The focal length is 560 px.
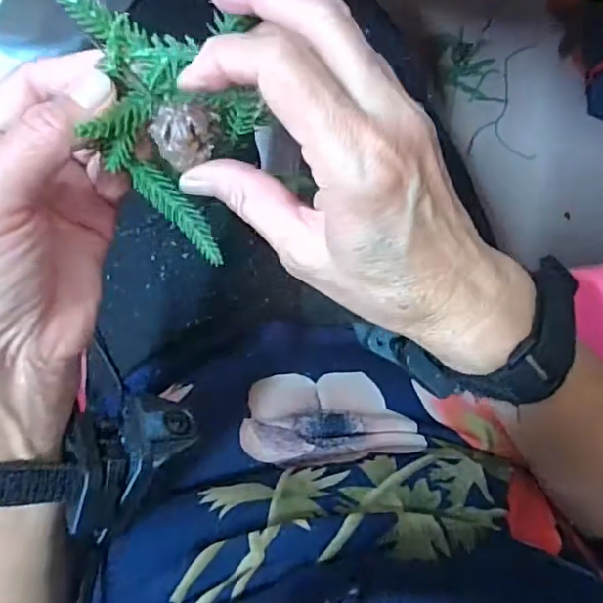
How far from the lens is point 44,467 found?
232mm

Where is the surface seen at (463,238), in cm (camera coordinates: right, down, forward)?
(6.1, -2.4, 20.6)

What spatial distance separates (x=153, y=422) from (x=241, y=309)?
0.179m

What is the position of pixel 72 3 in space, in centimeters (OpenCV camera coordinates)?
(-27.0, -35.6, 65.7)

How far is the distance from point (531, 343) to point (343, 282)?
0.259 ft

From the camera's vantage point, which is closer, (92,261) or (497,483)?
(92,261)

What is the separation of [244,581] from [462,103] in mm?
790

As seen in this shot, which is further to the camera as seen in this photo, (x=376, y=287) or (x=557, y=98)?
(x=557, y=98)

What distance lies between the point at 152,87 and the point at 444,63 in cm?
74.8

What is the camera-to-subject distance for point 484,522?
258mm

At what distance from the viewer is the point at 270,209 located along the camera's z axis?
0.695ft

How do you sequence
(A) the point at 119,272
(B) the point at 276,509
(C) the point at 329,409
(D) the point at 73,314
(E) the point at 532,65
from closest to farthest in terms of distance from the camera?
(D) the point at 73,314
(B) the point at 276,509
(C) the point at 329,409
(A) the point at 119,272
(E) the point at 532,65

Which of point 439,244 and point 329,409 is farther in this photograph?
point 329,409

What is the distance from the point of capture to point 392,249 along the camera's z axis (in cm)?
19.1

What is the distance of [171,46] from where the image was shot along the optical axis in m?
0.197

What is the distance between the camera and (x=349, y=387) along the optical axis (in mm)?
322

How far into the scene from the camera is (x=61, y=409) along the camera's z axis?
23.9 cm

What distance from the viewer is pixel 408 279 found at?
19.9 centimetres

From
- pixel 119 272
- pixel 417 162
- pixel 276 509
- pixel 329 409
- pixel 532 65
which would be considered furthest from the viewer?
pixel 532 65

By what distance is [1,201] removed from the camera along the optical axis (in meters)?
0.184

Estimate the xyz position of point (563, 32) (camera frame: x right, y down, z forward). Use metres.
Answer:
(0.423, -0.435, 0.845)

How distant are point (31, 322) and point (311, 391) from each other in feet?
0.520

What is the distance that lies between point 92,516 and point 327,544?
0.094m
